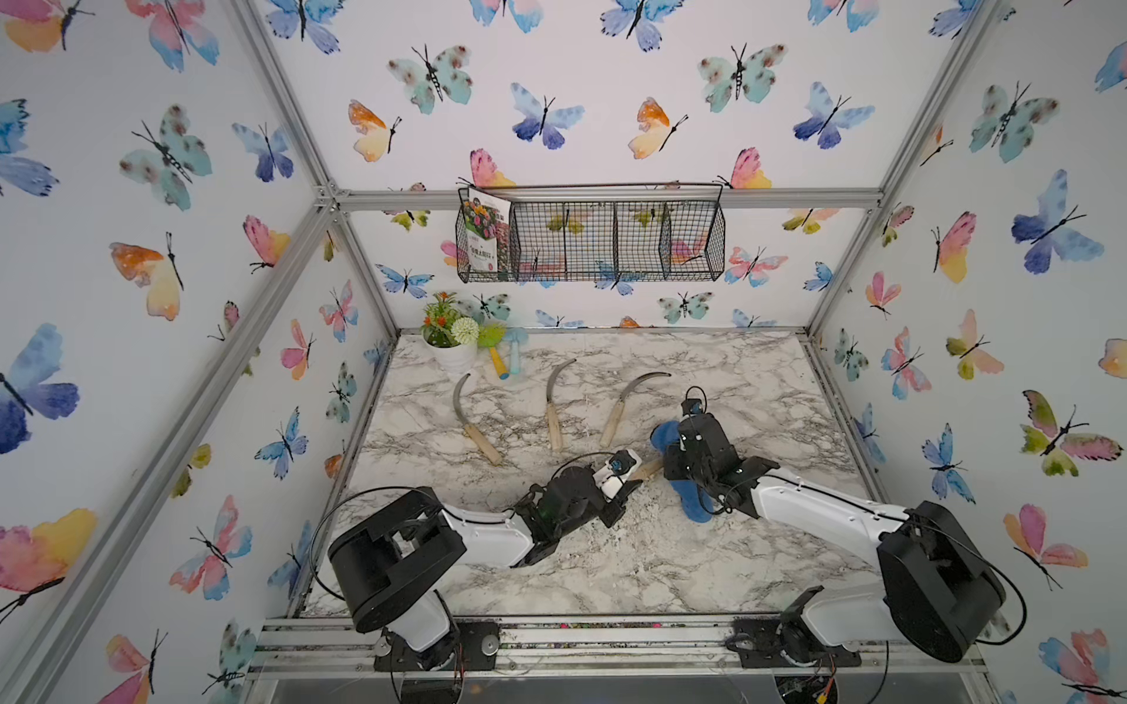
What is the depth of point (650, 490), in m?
0.937
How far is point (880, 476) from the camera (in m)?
1.002
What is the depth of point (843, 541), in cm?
51.0
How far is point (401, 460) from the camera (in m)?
0.985
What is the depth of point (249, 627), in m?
0.738
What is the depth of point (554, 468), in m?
0.969
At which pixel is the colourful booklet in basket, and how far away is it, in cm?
(486, 217), 89.1 cm
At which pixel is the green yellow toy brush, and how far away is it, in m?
(491, 337), 1.197 m
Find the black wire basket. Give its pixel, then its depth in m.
(678, 229), 0.986 m
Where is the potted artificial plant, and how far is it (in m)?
(450, 335), 1.023 m
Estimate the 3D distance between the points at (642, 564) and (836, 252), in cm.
85.3
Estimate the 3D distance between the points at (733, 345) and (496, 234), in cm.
69.1
